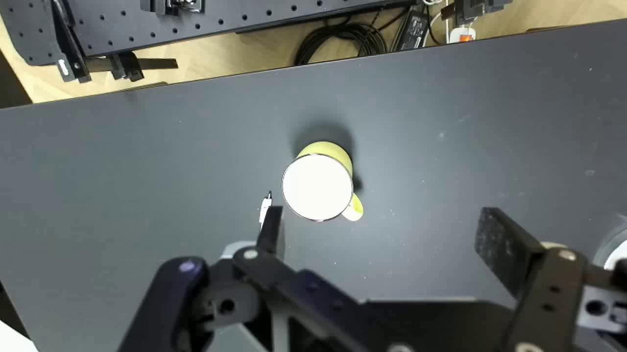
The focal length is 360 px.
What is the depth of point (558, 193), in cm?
52.1
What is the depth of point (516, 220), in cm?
54.4
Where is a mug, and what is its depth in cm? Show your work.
Pixel: (316, 185)
Edges: (283, 194), (352, 177)
Size in the image = sqrt((352 - 283)**2 + (194 - 177)**2) = 71 px
Real size ~ 9.5 cm
Distance = focal length * real size / size in the image = 360 * 9.5 / 71 = 48.2 cm
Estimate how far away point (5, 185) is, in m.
0.644
